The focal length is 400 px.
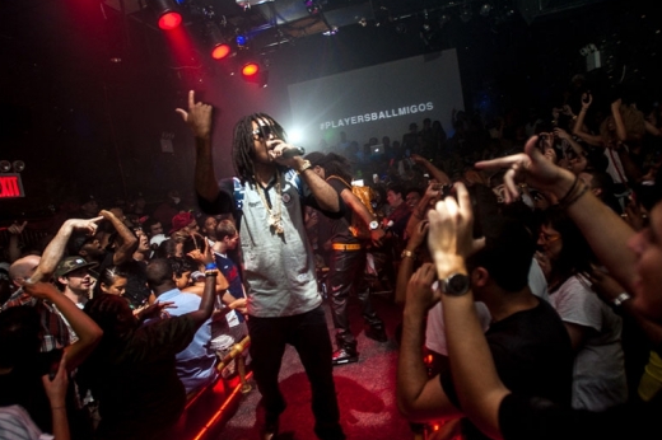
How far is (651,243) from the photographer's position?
3.39 feet

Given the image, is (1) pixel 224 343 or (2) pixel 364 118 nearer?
(1) pixel 224 343

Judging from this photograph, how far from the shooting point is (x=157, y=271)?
387 cm

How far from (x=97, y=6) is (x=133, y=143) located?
123 inches

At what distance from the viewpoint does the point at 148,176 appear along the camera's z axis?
10.8 m

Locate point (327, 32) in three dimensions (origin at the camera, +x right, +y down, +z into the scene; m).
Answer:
(-0.10, -5.79, 12.52)

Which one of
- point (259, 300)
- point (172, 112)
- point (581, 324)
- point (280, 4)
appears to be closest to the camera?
point (581, 324)

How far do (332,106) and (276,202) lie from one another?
14.7 metres

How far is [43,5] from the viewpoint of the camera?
799 cm

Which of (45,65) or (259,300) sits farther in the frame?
(45,65)

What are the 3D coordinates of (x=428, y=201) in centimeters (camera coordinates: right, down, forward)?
(84, -16, 351)

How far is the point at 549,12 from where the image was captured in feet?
34.4

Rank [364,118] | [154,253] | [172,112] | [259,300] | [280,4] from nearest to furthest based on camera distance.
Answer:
[259,300]
[154,253]
[280,4]
[172,112]
[364,118]

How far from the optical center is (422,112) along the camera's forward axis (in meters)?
15.8

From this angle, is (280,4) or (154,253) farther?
(280,4)

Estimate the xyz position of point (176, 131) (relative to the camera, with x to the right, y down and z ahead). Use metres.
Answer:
(-4.67, -2.66, 12.19)

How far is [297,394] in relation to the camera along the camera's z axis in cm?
408

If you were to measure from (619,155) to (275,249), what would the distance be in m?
5.06

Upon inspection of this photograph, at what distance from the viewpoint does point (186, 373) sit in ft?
12.3

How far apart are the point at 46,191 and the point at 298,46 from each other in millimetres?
12296

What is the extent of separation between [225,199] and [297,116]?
49.8ft

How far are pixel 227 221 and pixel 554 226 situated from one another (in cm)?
387

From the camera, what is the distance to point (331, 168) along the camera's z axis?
517 cm
